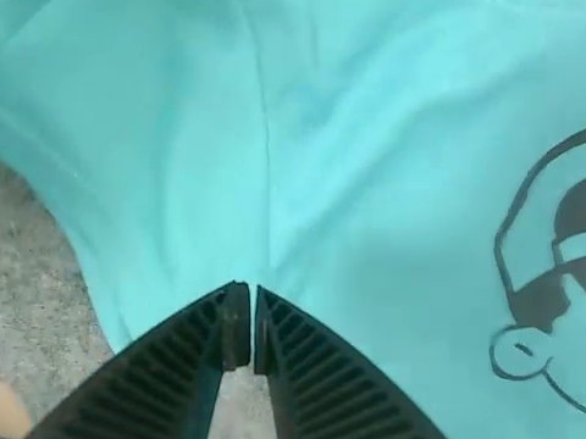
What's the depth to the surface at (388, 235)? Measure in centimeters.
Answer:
19.2
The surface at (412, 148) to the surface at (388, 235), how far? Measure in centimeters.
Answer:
3.2
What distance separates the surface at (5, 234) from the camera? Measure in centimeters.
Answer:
19.7
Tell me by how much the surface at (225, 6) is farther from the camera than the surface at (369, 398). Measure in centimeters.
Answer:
6.6
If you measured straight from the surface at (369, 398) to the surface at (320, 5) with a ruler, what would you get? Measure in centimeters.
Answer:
11.7
